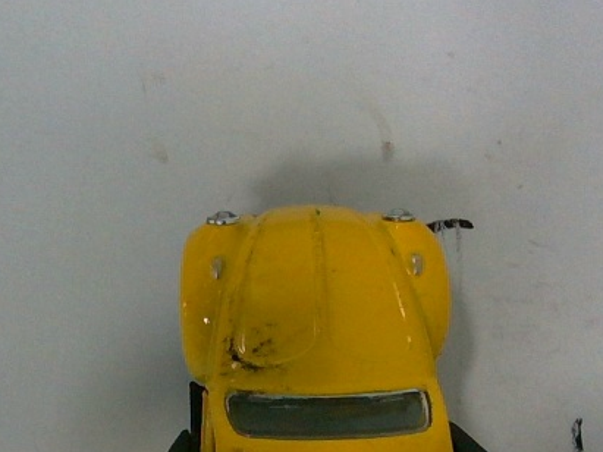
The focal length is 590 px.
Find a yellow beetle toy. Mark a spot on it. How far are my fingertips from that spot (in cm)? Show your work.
Where the fingertips would meet: pixel (291, 440), depth ≈ 10.0 cm
Yellow beetle toy: pixel (322, 436), depth ≈ 8.0 cm
Ahead = object depth − fingertip depth = 8.0 − 10.0 = -2.0 cm
Right of the fingertips ≈ 0.3 cm
Down from the fingertips ≈ -0.5 cm
Distance = √(ahead² + right² + down²) = √((-2.0)² + 0.3² + (-0.5)²) = 2.1 cm
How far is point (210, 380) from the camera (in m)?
0.086
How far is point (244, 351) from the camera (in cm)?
8.6
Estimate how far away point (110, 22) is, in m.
0.132
